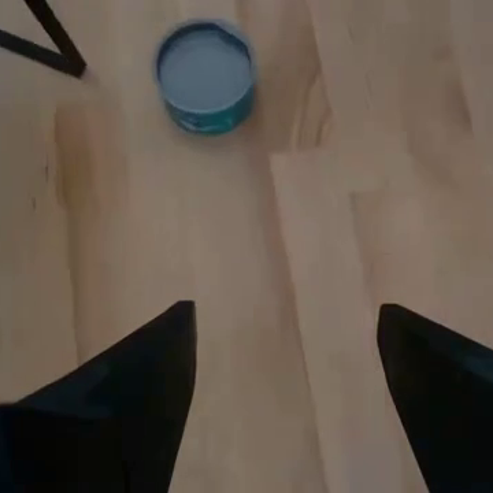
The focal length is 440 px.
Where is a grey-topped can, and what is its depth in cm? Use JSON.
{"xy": [206, 70], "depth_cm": 27.7}
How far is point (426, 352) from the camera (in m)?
0.084
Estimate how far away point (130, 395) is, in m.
0.062
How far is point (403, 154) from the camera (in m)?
0.294
